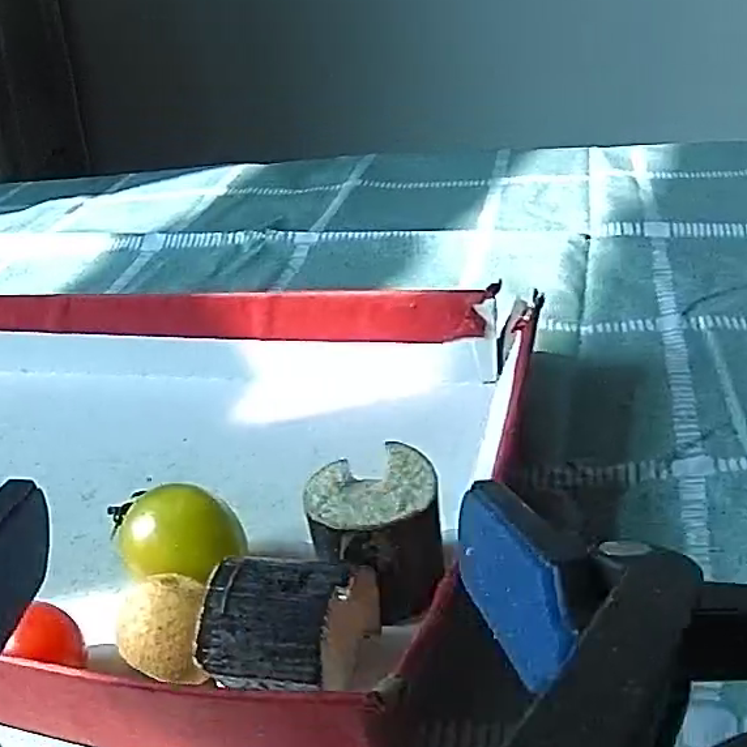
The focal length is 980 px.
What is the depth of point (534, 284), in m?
0.42
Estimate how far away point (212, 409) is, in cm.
36.1
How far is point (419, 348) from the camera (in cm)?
35.1
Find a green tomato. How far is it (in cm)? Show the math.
Position in the image: (174, 529)
Opposite edges: (128, 568), (224, 503)
Size in pixels = sqrt((224 - 128)^2 + (568 - 503)^2) = 116 px
Actual size ≈ 3.1 cm
Depth = focal length * actual size / size in pixels = 980 * 3.1 / 116 = 26.2 cm
